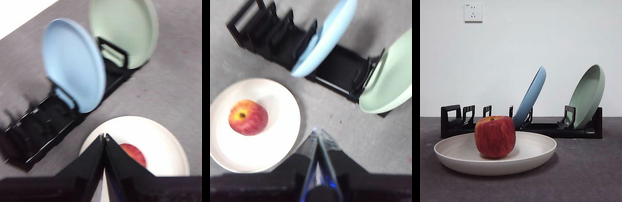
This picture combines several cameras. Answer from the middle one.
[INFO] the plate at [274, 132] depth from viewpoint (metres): 0.422
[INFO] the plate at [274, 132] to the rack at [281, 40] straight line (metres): 0.231
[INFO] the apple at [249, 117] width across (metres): 0.072
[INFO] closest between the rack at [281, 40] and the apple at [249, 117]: apple
